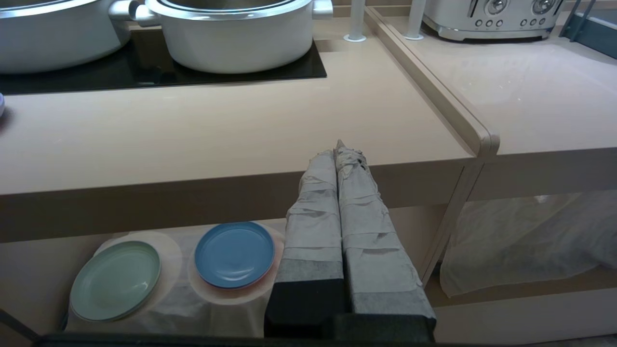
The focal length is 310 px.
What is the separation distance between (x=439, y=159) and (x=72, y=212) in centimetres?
47.6

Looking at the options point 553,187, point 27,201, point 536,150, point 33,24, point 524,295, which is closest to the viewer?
point 27,201

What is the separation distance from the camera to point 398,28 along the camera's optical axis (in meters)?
0.82

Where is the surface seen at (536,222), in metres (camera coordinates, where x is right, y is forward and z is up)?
(0.536, 0.735, -0.112)

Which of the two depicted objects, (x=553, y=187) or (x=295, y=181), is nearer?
(x=295, y=181)

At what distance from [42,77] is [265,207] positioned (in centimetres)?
55.6

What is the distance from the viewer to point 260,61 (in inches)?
22.82

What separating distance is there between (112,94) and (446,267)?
83.0cm

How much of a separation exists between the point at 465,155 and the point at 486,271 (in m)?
0.53

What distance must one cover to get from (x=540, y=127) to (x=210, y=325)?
2.401ft

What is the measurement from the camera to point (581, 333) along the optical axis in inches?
38.34

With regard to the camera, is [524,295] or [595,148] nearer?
[595,148]

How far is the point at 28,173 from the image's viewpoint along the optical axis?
0.39m

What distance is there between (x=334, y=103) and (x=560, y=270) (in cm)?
78.4

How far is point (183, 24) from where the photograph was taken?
527mm

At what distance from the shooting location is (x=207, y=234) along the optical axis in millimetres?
783

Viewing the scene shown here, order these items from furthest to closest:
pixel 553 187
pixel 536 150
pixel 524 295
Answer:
pixel 524 295, pixel 553 187, pixel 536 150

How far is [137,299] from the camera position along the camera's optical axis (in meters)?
0.68

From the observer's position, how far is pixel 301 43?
0.62 meters

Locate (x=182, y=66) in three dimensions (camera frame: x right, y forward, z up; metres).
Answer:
(-0.264, 0.630, 0.223)

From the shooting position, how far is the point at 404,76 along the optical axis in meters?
0.59

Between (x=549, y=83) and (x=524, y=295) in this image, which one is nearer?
(x=549, y=83)

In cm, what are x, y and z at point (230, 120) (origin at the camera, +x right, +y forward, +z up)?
(-12.6, 47.9, 8.6)
